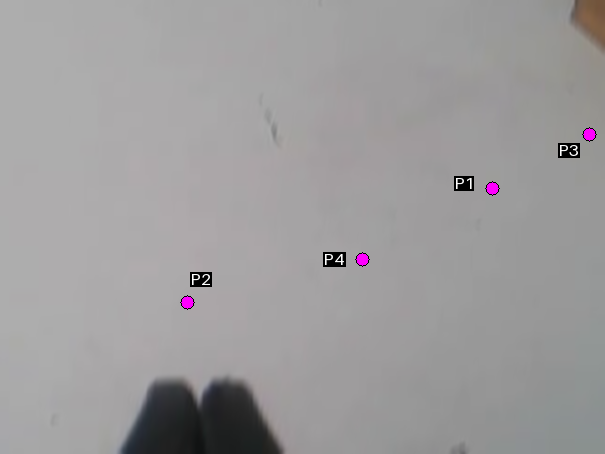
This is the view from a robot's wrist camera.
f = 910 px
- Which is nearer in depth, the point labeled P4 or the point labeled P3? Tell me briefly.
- The point labeled P4 is closest.
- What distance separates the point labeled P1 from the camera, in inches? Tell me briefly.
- Depth: 16.4 inches.
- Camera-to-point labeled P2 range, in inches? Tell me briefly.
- It's about 14.5 inches away.
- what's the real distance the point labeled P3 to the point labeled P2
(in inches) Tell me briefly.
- Best guess: 8.1 inches.
